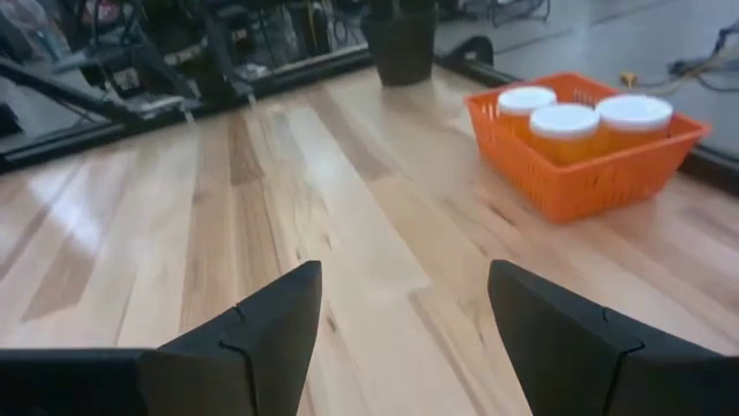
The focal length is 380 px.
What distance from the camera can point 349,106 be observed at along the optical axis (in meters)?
0.551

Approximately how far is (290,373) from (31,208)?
567 millimetres

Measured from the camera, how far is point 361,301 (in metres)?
0.254

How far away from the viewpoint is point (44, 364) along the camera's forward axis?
0.117 ft

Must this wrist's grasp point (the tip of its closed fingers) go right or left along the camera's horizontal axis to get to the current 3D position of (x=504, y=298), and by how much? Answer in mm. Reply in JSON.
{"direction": "right", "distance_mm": 24}

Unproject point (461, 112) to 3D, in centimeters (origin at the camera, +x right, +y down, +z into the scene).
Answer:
(11.2, -12.1, 46.6)

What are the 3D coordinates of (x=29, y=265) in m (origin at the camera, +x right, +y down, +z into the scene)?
(-0.334, 0.053, 0.364)

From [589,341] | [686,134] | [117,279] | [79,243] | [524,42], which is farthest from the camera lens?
[524,42]

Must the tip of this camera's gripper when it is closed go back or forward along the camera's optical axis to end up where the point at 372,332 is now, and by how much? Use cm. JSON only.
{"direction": "forward", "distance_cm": 12.4}

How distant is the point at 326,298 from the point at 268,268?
0.063m

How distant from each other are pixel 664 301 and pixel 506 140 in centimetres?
15.2

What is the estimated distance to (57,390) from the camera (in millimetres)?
37

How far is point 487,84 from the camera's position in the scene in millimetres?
512

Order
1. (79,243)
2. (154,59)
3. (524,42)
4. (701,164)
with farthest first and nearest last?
(524,42), (154,59), (79,243), (701,164)

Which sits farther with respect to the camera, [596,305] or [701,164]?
[701,164]

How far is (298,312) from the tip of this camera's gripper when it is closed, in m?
0.038

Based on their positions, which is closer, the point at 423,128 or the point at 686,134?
the point at 686,134

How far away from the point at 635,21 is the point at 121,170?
4064 millimetres

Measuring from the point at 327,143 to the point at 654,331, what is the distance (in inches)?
16.61

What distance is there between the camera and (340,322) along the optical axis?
0.243 metres

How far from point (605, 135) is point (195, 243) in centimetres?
34.7

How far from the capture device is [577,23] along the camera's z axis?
344.0 cm

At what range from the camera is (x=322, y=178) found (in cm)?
39.5

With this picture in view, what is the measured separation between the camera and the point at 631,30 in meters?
3.034

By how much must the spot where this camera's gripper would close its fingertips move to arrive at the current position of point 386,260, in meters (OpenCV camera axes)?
(0.001, 0.019, 0.172)

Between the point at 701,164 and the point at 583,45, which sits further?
the point at 583,45

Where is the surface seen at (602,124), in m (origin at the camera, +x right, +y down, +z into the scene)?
(0.162, -0.061, 0.262)
